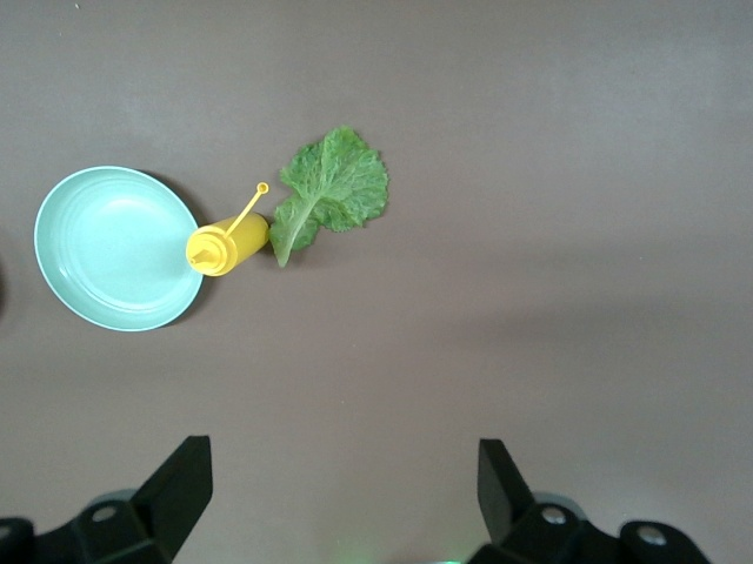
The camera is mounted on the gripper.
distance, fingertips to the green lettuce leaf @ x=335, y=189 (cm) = 40
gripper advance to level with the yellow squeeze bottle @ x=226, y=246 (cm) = 26
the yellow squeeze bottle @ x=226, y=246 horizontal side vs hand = left
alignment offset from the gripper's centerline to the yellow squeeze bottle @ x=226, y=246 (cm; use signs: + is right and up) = (-13, 6)
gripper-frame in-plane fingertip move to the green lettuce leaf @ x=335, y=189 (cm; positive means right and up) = (-4, 13)
